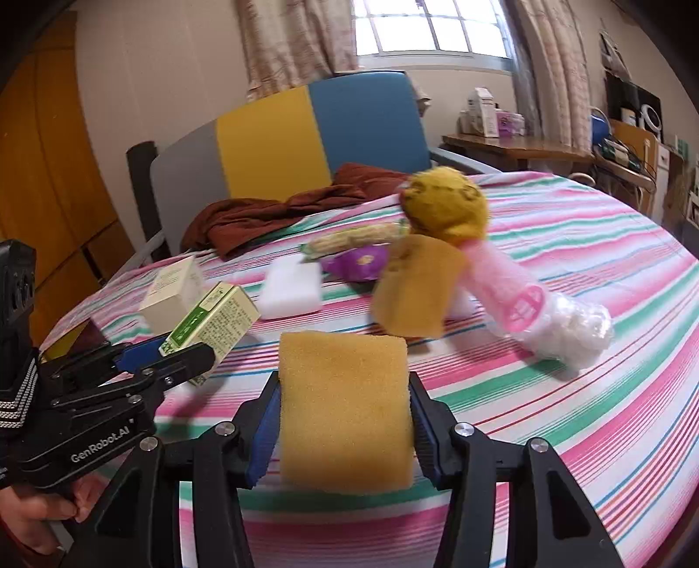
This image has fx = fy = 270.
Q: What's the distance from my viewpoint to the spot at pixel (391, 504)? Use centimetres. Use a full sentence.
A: The distance from the camera to the spot at pixel (391, 504) is 9.8 cm.
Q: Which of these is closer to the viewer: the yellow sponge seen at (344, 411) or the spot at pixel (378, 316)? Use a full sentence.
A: Comparing the yellow sponge seen at (344, 411) with the spot at pixel (378, 316), the nearer to the camera is the yellow sponge seen at (344, 411).
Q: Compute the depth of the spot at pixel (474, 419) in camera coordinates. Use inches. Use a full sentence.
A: From the lens, the spot at pixel (474, 419) is about 4.9 in away.
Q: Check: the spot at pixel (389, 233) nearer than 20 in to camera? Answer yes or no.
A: Yes
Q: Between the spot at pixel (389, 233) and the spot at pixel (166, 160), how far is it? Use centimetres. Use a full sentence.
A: The distance of the spot at pixel (166, 160) from the spot at pixel (389, 233) is about 112.9 cm.
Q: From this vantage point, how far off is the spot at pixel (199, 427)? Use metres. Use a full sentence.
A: From the viewpoint of this photo, the spot at pixel (199, 427) is 0.152 m away.
